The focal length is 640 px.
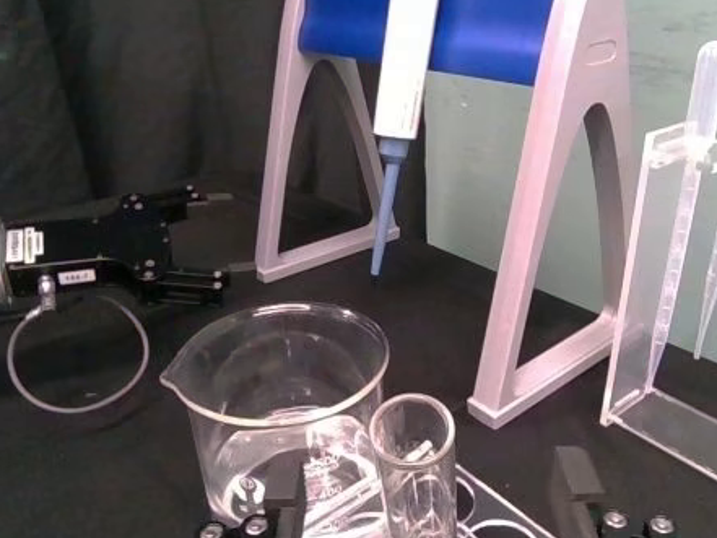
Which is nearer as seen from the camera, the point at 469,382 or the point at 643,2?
the point at 469,382

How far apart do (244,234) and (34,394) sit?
305mm

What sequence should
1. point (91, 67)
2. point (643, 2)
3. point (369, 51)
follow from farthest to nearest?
point (91, 67) > point (643, 2) > point (369, 51)

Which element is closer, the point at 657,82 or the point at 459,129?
the point at 657,82

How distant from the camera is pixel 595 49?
0.34m

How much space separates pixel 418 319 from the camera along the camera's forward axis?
53.7 centimetres

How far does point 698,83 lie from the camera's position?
1.007ft

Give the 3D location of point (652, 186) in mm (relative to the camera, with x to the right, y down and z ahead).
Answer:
(155, -44, 330)

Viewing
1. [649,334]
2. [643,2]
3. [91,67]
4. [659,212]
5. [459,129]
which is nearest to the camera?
[659,212]

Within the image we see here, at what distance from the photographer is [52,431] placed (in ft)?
1.39

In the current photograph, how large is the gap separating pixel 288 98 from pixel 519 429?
1.092 ft

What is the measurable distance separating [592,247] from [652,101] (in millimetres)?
210

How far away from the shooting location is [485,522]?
342mm

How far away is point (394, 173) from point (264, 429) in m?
0.24

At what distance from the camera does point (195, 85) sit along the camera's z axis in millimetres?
860

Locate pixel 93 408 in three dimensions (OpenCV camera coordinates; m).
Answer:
(-0.163, 0.086, 0.399)

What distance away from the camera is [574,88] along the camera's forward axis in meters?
0.34

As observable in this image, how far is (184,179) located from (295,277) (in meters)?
0.36

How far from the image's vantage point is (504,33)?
0.38 meters

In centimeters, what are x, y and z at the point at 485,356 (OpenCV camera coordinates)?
(8.1, 5.6, 40.6)

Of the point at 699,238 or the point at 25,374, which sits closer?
the point at 25,374

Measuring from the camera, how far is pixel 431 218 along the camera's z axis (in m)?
1.08

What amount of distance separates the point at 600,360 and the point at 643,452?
0.09 meters
